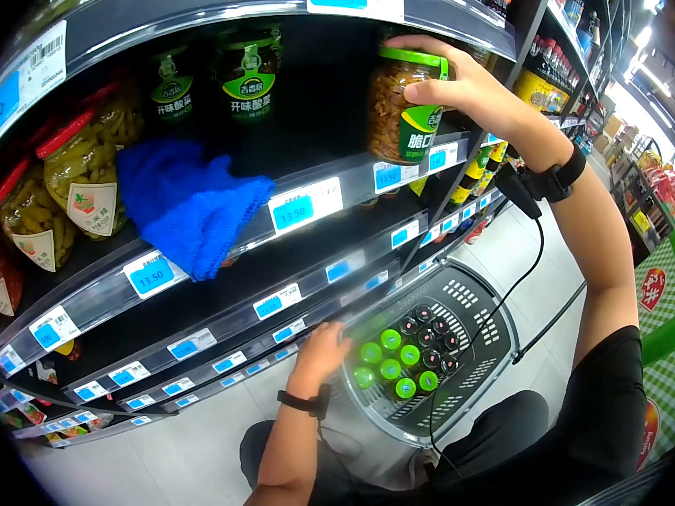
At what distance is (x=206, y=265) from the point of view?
0.583 ft

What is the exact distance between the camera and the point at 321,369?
403mm

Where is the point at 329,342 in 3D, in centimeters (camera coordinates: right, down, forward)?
(-1.6, 15.9, 44.3)

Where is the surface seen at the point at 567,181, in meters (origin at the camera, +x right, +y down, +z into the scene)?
(0.225, -0.068, 0.170)

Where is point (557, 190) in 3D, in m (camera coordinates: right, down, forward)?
(0.218, -0.059, 0.182)

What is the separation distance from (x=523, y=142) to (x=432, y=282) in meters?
0.647

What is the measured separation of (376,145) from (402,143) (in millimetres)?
28

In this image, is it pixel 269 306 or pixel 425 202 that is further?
pixel 425 202

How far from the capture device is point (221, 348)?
48.1 centimetres

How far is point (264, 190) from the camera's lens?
8.02 inches

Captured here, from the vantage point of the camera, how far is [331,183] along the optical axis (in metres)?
0.261

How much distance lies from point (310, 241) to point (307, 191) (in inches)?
8.51

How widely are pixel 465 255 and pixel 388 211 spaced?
924mm

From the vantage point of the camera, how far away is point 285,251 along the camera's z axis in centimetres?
44.5

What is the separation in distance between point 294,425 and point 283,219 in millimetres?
309

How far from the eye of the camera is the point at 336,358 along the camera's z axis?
43.2cm

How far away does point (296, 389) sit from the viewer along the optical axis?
369mm

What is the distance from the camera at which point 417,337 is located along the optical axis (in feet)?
2.602

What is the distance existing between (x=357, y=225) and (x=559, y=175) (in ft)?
1.186
